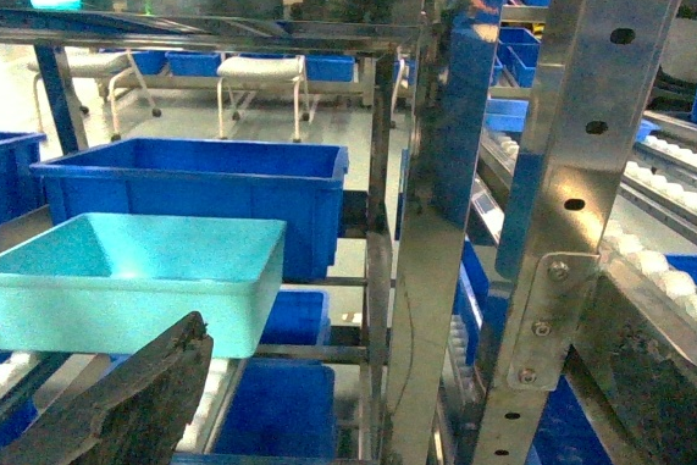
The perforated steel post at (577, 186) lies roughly 22.9 centimetres from the fingertips.
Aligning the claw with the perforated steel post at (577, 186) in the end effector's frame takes 11.4 centimetres to the right and 6.0 centimetres down.
